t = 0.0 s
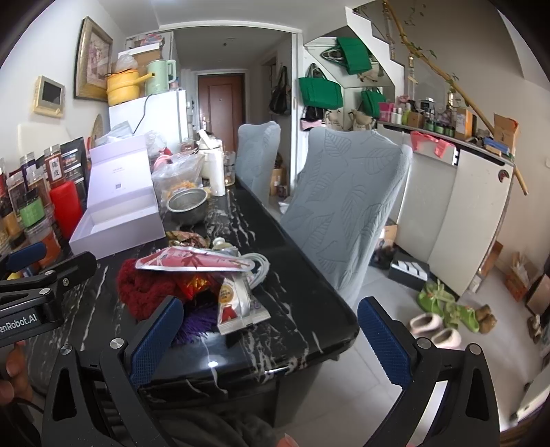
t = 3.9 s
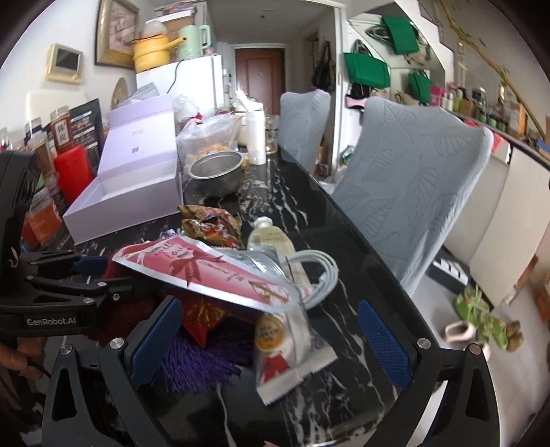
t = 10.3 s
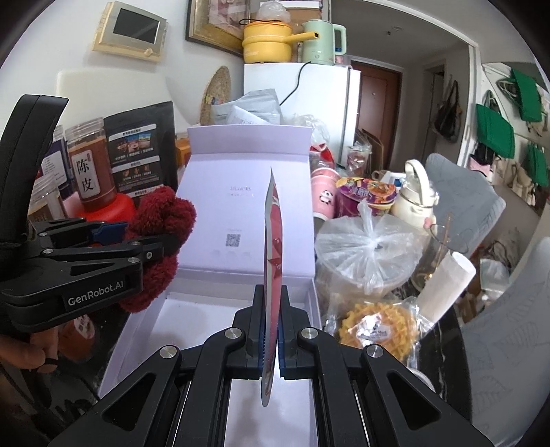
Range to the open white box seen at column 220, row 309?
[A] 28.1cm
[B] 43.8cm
A
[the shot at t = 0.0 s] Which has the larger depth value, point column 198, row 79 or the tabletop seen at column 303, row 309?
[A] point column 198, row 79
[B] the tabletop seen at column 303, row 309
A
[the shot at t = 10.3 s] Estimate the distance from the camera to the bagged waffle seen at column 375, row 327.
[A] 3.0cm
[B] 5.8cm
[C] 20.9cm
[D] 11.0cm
C
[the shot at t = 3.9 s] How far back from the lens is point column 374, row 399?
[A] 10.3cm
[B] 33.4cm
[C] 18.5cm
A
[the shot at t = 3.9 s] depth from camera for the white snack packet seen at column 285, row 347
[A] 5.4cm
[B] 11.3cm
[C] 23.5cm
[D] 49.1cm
B
